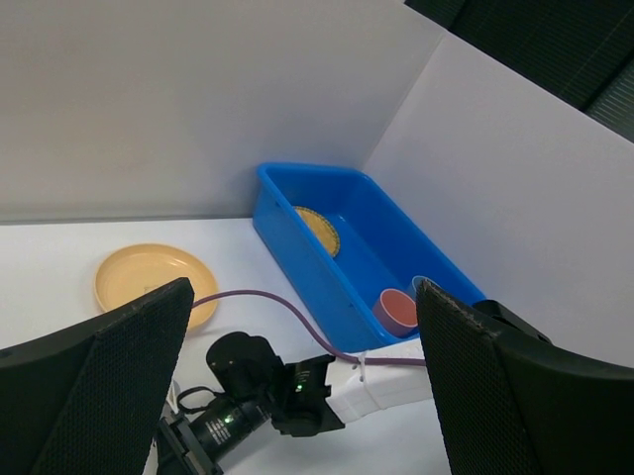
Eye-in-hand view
1. Would you say the spot at pixel (6, 280) or the spot at pixel (391, 132) is farther from the camera?
the spot at pixel (391, 132)
2. Okay, how far behind the spot at pixel (96, 242) does the spot at pixel (460, 270) sit in centimeters?
23.1 cm
3. What's the distance from my viewpoint to the spot at pixel (222, 80) in centimeters?
67.9 cm
